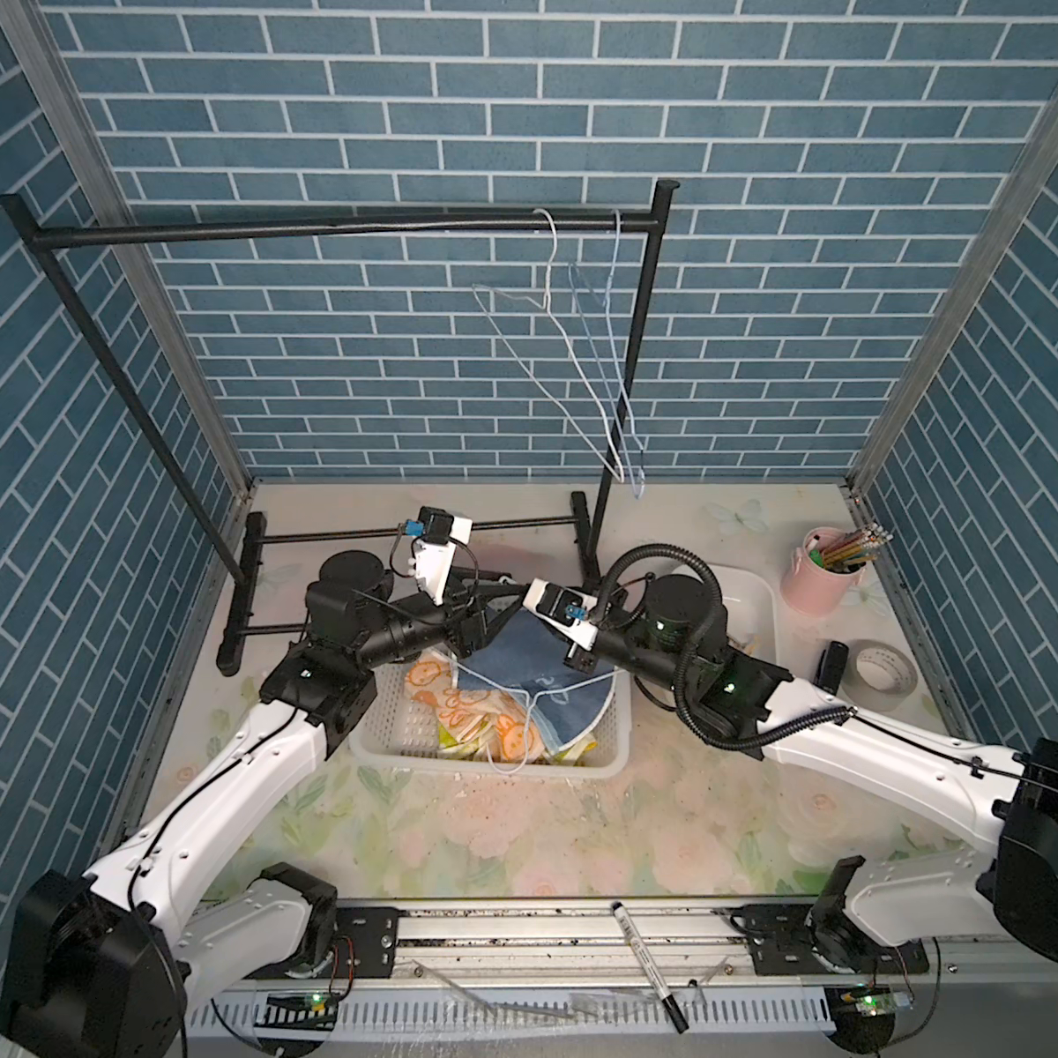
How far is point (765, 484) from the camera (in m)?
1.270
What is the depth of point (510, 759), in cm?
83.1
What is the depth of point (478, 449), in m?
1.222
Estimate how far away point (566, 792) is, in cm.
86.9
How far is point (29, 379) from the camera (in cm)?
73.8
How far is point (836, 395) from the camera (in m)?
1.133
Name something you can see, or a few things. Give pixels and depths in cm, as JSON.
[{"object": "orange bunny towel", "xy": [504, 725], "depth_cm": 82.5}, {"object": "roll of tape", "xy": [877, 677], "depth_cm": 98.6}, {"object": "pink metal pen bucket", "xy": [816, 591], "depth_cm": 101.8}, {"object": "bundle of coloured pencils", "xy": [860, 546], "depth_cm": 93.3}]
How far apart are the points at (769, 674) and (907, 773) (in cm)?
13.7
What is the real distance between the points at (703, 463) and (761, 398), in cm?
17.4
